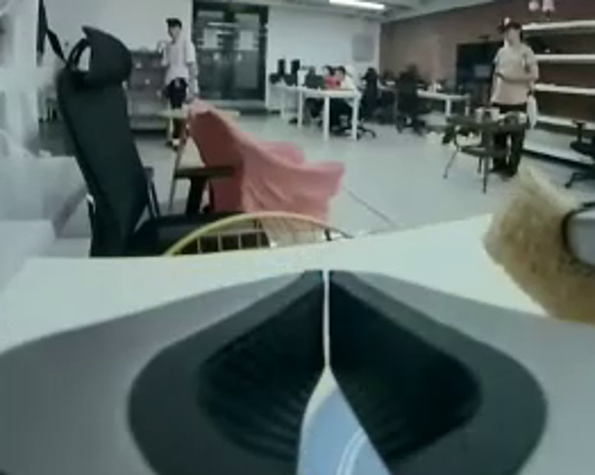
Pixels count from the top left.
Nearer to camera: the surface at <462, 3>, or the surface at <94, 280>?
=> surface at <94, 280>
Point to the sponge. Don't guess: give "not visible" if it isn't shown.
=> <557, 246>
